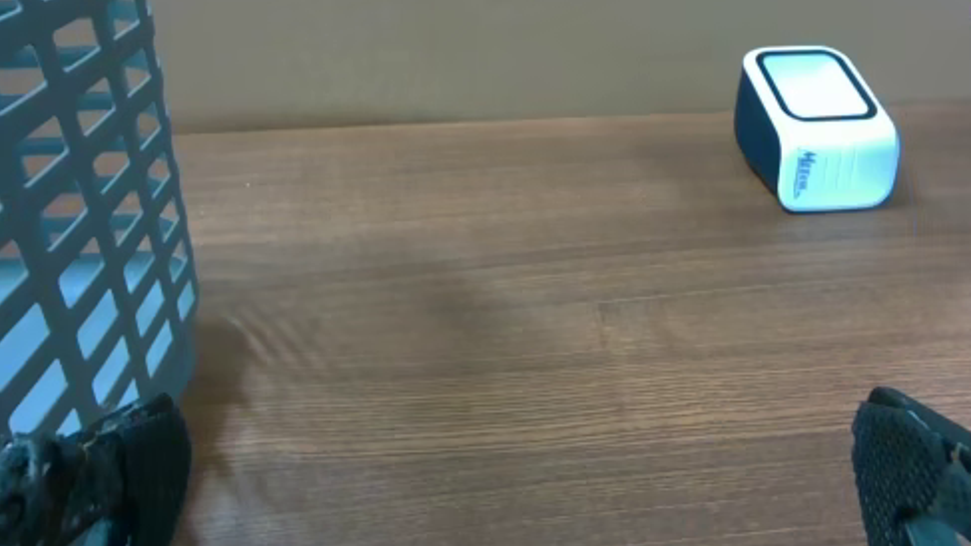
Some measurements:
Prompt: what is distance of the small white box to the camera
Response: 449 mm

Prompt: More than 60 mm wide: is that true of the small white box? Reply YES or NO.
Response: YES

